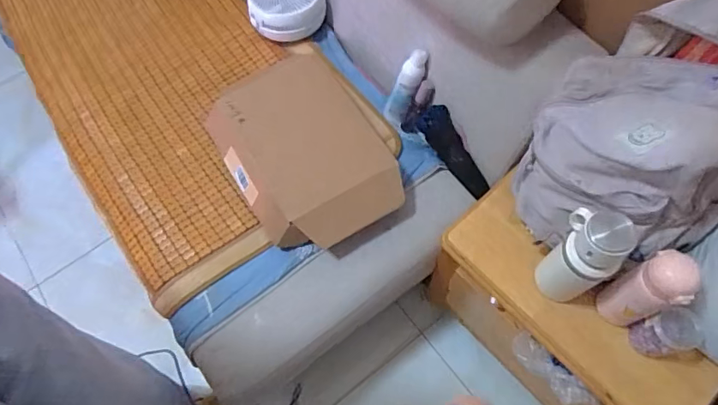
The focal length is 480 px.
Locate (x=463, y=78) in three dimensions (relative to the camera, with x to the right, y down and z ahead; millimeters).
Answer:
(231, -274, 1060)

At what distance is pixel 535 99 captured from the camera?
982 millimetres

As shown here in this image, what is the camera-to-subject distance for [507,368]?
118.2 centimetres

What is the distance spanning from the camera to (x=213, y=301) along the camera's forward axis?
3.208 ft

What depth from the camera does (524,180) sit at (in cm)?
85.1

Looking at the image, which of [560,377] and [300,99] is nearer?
[560,377]

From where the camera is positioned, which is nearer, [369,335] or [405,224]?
[405,224]

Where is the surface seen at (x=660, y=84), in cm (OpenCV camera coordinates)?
(47.3, -18.5, 75.2)

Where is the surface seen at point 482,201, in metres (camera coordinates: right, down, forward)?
(0.242, -0.003, 0.937)

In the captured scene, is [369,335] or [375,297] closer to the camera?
[375,297]

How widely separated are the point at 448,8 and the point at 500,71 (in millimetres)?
239

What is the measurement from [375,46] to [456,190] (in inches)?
16.26

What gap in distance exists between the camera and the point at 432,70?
108.2 centimetres

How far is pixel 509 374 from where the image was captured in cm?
123.7

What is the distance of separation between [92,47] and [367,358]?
116.1 cm

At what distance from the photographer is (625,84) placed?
777 millimetres

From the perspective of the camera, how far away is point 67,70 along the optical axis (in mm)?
1300

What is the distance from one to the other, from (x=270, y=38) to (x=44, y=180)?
3.121ft

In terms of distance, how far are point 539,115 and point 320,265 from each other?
20.31 inches

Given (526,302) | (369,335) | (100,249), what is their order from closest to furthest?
1. (526,302)
2. (369,335)
3. (100,249)

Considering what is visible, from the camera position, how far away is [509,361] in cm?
116.3

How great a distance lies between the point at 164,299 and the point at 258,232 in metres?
0.234

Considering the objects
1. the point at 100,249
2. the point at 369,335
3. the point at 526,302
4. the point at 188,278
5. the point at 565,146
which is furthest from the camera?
the point at 100,249
